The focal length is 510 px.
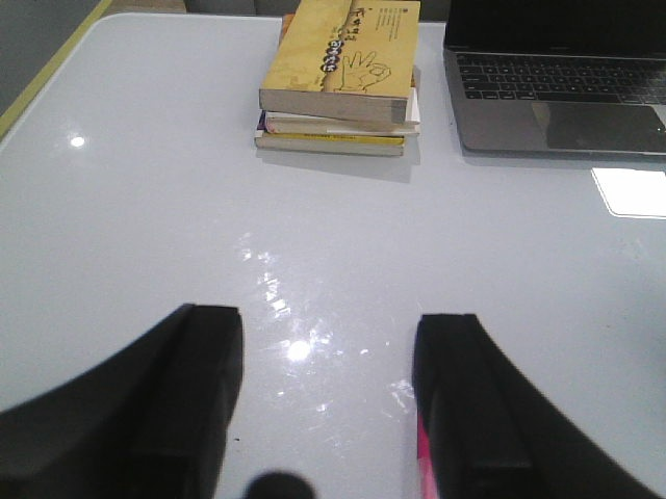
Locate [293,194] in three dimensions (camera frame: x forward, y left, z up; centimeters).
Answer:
(48.5, 3.8, 3.0)

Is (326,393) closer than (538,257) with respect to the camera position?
Yes

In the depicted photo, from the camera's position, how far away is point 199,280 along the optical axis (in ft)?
1.358

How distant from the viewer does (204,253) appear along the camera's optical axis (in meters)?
0.434

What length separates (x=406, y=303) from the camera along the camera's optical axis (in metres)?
0.402

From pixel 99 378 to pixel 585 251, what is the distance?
44.1 cm

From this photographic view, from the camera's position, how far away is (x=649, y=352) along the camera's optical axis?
37.5cm

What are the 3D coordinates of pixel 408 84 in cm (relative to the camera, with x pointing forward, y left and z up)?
(49.2, -7.2, 13.7)

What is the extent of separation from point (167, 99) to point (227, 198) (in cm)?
18.6

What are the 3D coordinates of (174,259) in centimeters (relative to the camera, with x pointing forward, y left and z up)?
(42.9, 13.4, -2.8)

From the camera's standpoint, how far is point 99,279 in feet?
1.355

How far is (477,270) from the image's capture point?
1.395ft

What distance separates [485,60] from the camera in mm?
644

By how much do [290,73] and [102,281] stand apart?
26.4 cm

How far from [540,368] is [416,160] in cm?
23.9

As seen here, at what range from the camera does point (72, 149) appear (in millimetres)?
525

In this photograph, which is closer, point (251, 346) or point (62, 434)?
point (62, 434)

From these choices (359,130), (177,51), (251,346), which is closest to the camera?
(251,346)

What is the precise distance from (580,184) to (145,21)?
600 millimetres

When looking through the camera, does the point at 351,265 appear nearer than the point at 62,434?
No

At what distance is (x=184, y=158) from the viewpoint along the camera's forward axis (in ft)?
1.700

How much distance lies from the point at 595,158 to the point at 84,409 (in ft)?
1.820

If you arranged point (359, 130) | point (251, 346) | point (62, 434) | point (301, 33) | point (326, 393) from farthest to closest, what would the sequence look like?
point (301, 33) > point (359, 130) > point (251, 346) > point (326, 393) > point (62, 434)
